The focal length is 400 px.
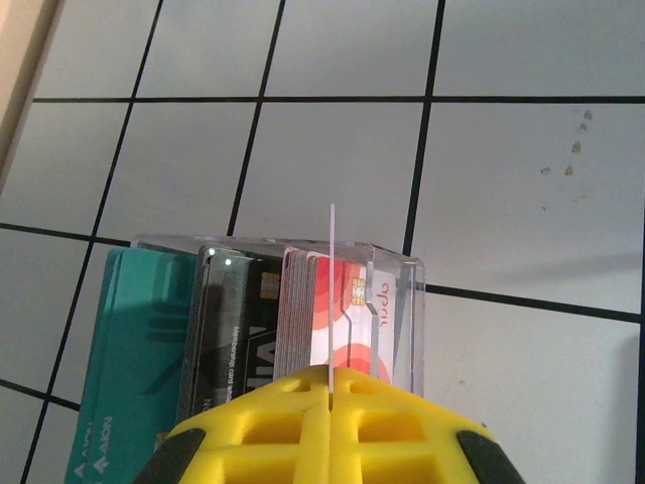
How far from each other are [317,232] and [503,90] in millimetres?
119

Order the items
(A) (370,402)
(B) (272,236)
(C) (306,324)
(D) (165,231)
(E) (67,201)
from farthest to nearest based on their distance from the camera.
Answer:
(E) (67,201) → (D) (165,231) → (B) (272,236) → (C) (306,324) → (A) (370,402)

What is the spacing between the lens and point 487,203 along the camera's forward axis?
7.50 inches

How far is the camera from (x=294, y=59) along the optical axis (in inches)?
9.54

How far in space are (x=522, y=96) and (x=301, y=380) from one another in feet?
0.607

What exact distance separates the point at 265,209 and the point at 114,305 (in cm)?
9.7

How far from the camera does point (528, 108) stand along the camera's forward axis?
0.195 m

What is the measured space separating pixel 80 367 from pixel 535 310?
0.828 ft

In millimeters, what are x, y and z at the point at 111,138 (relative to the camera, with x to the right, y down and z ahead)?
(-144, -73, 273)

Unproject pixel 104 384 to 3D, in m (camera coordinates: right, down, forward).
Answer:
(-0.080, 0.052, 0.147)

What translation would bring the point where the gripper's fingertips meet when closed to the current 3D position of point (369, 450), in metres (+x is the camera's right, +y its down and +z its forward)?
(0.006, -0.004, -0.035)

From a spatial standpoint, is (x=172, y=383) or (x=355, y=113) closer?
(x=172, y=383)

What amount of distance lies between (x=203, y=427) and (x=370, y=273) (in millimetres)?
109

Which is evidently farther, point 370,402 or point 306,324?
point 306,324

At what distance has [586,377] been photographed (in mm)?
164

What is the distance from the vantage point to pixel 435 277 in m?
0.190

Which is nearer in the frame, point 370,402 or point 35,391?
point 370,402

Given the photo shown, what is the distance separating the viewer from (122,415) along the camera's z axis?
14.8cm

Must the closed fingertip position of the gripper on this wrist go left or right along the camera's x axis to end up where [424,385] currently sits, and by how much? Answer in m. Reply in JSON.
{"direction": "right", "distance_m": 0.046}

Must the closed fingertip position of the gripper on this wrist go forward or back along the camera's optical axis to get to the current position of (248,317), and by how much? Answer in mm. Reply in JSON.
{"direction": "forward", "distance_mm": 67}

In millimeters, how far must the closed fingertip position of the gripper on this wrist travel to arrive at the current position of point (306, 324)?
52

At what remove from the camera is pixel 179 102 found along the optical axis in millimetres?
262

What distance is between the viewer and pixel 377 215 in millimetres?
205

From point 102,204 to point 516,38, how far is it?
265 millimetres

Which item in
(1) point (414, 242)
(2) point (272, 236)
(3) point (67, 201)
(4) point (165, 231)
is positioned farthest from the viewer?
(3) point (67, 201)

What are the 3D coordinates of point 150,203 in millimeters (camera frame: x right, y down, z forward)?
(-107, -26, 250)

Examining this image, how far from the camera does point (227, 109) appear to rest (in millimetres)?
249
